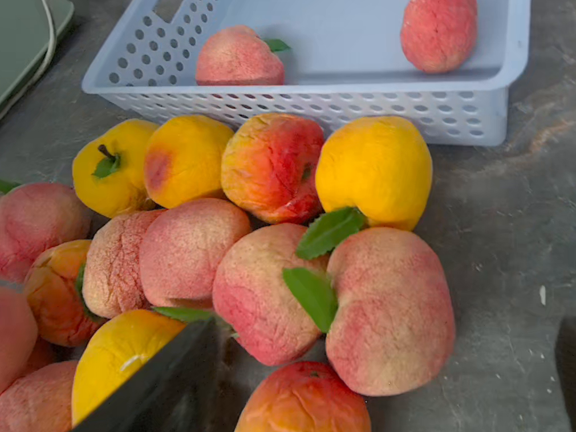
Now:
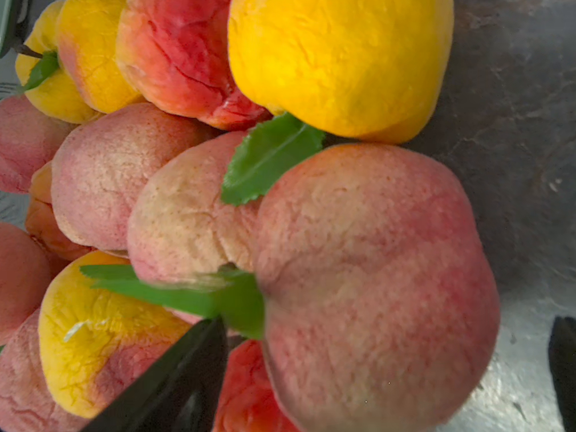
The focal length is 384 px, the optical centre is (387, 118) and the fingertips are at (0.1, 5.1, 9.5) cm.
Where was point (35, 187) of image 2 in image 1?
[58, 261]
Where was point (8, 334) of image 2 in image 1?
out of view
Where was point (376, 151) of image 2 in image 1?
[398, 230]
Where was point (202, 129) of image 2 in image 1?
[252, 221]
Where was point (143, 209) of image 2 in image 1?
[242, 256]
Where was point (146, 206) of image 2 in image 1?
[245, 254]
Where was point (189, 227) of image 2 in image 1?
[279, 267]
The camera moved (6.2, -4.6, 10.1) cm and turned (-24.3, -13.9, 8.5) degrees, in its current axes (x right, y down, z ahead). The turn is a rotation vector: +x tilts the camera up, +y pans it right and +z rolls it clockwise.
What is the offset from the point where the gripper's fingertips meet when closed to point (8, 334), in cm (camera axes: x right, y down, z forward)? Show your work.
Same point in image 1: out of view, so can't triangulate
Depth by eye: about 21.1 cm
Right of the camera: about -20.9 cm
Down from the camera: about 11.2 cm
From the fingertips = (right, down, depth) - fingertips = (-20.9, 11.2, 21.1) - (0.1, 5.1, 9.5) = (-21.0, 6.1, 11.6) cm
Is that point where the fingertips would close? no
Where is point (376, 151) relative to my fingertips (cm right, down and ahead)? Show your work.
Same point in image 1: (398, 230)
Lens distortion: small
With the camera's turn undone = (398, 230) rotated by (24.3, 13.9, -8.5) degrees = (498, 55)
Shift in x = 498 - 376 = 122 px
Pixels from centre = 498 - 387 = 111 px
Depth = (focal length * move right - pixels from centre * move ahead) / shift = (384 * 6.2 - 111 * 10.1) / 122 = (2380.8 - 1121.1) / 122 = 1259.7 / 122 = 10.3 cm
Right of the camera = (x - centre x) * depth / focal length = (376 - 387) * 10.3 / 384 = -0.3 cm
Down from the camera = (y - centre y) * depth / focal length = (151 - 118) * 10.3 / 384 = 0.9 cm
From the fingertips = (right, down, depth) - fingertips = (-0.3, 0.9, 10.3) - (0.1, 5.1, 9.5) = (-0.4, -4.2, 0.8) cm
Is that point where the fingertips would close? no
